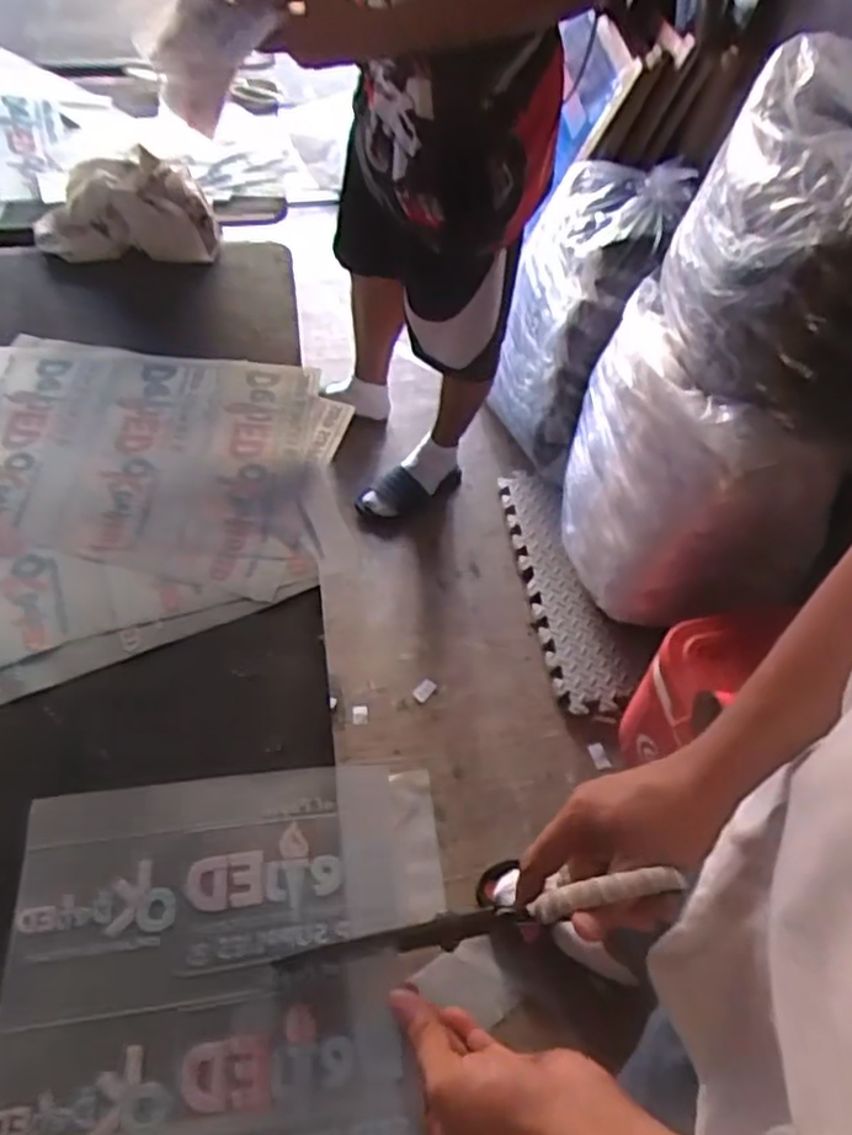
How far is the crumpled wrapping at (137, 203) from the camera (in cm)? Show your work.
Endpoints: (33, 225), (218, 225)
Physical size ≈ 20.9 cm
Size in pixels = 218 - 33 = 185 px
Focal length ≈ 780 px
Depth = focal length × physical size / size in pixels = 780 × 20.9 / 185 = 88.1 cm
